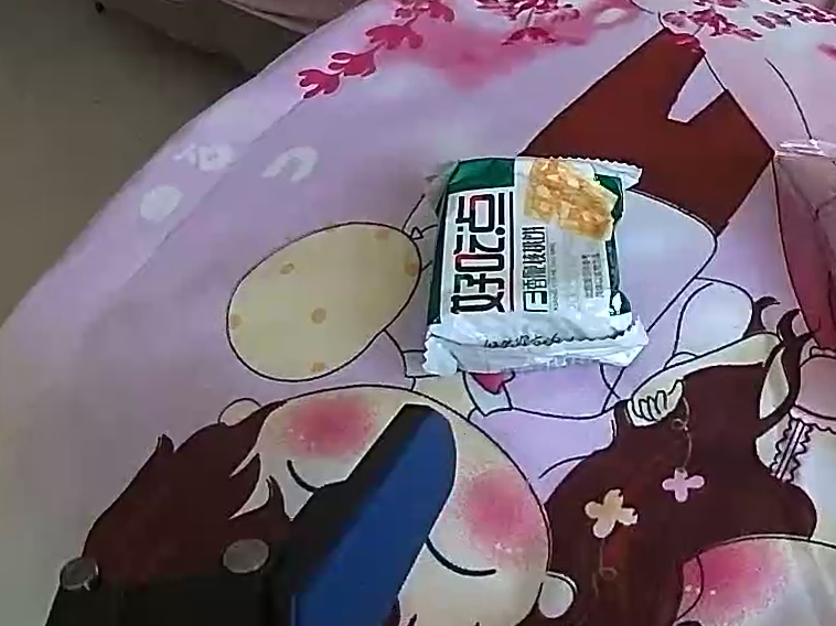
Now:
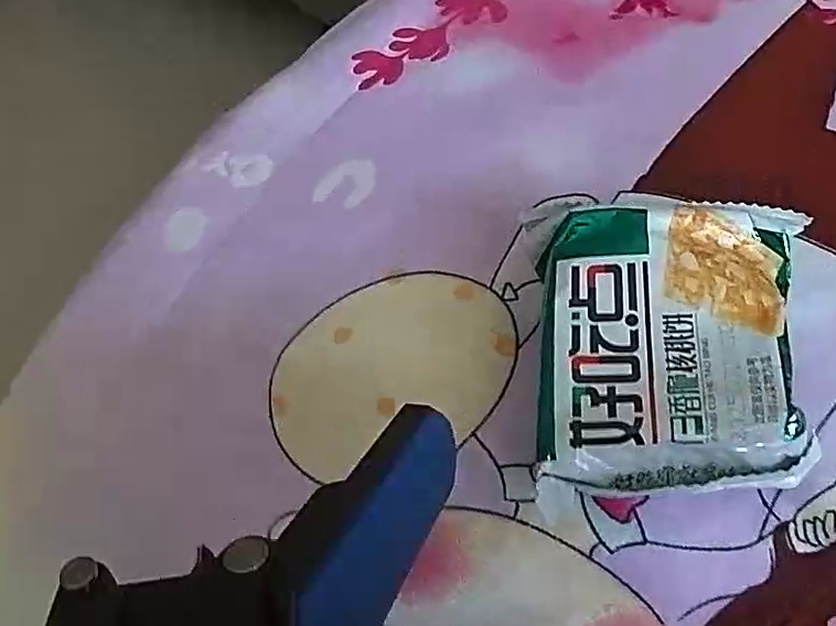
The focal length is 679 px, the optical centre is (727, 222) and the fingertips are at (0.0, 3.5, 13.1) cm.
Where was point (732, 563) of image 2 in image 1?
[582, 430]
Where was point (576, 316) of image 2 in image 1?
[460, 229]
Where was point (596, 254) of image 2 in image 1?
[476, 187]
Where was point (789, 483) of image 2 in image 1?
[621, 359]
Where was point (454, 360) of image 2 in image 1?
[372, 281]
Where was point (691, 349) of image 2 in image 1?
[541, 249]
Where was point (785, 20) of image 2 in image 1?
[644, 42]
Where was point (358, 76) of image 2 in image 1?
[303, 88]
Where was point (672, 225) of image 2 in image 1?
[532, 169]
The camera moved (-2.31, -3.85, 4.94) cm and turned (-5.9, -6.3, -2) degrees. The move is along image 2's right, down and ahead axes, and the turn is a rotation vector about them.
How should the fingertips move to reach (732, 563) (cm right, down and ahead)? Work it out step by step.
In image 1: (582, 430)
Lens distortion: too large to triangulate
Estimated depth ≈ 13.8 cm
Right of the camera ≈ 0.1 cm
Down from the camera ≈ 7.6 cm
Offset = (right, down, depth) - fingertips = (0.1, 7.6, 13.8) - (0.0, 3.5, 13.1) = (0.1, 4.1, 0.7) cm
Between the fingers? no
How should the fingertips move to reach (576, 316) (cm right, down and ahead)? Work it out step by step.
In image 1: (460, 229)
Lens distortion: small
Corrected for the turn = (460, 229) rotated by (5.9, 6.3, 2) degrees = (543, 152)
Shift in y = 152 - 316 = -164 px
Pixels from centre = 152 - 222 = -70 px
Depth = (focal length · move down - pixels from centre · move ahead) / shift = (679 · (-3.85) - (-70) · 4.94) / (-164) = (-2614.15 - (-345.8)) / (-164) = -2268.35 / (-164) = 13.8 cm
Right of the camera = (x - centre x) · depth / focal length = (576 - 727) · 13.8 / 679 = -3.1 cm
Down from the camera = (y - centre y) · depth / focal length = (316 - 222) · 13.8 / 679 = 1.9 cm
Offset = (right, down, depth) - fingertips = (-3.1, 1.9, 13.8) - (0.0, 3.5, 13.1) = (-3.1, -1.6, 0.7) cm
Between the fingers? maybe
